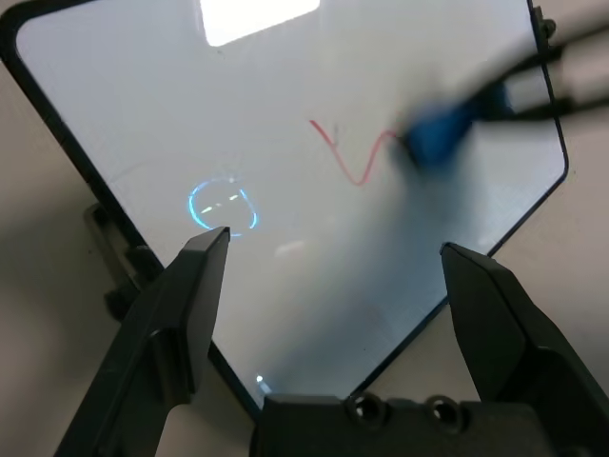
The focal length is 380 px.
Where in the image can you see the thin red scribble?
(359, 183)

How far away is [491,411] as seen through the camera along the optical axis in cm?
6.0

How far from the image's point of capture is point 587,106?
180 millimetres

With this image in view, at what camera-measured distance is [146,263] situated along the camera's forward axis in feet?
0.398

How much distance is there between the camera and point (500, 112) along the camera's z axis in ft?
0.692
